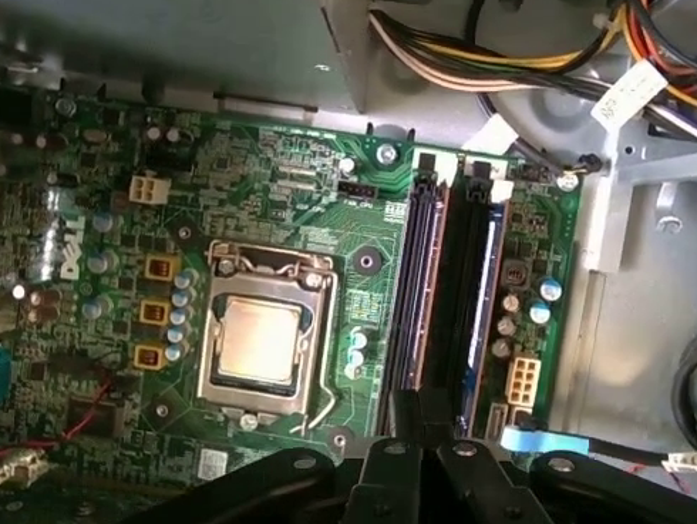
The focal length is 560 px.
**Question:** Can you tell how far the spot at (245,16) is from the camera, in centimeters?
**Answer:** 11.9 centimeters

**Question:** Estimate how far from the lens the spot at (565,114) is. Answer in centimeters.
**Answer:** 22.6 centimeters

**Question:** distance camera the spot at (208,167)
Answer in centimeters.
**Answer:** 22.9 centimeters

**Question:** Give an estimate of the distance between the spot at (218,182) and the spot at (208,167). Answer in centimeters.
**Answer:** 0.8 centimeters

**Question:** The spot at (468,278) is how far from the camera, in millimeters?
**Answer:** 207 millimeters

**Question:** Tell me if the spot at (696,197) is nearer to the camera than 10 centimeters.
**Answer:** Nope

